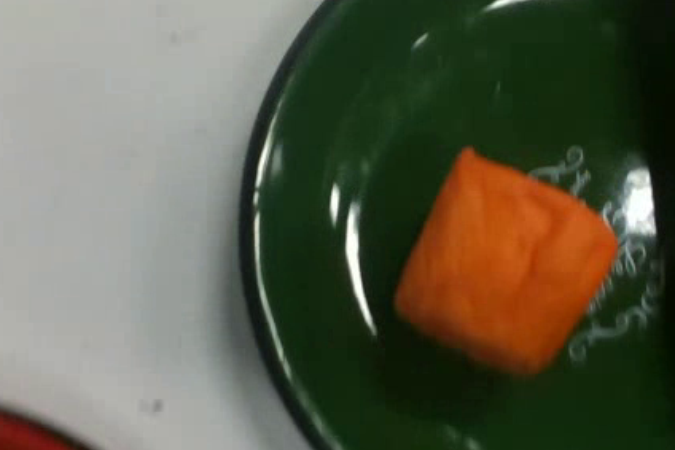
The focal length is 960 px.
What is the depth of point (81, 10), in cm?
34.0
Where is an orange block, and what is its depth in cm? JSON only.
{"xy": [510, 259], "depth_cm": 26.1}
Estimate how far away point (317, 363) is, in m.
0.296
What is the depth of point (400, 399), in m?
0.308
